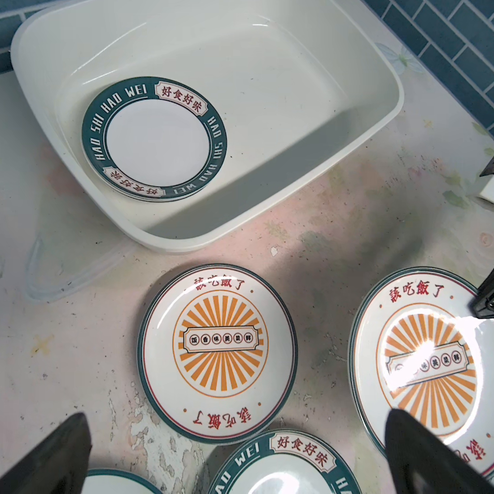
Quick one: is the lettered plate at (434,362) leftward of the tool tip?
nope
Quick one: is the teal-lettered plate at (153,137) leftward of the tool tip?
yep
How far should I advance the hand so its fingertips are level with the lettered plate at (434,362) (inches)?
The lettered plate at (434,362): 5.8 in.
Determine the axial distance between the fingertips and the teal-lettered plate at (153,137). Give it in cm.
35.2 cm ahead.
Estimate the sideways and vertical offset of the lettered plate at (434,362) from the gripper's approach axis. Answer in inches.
Move the gripper 7.4 in to the right and 5.5 in down.
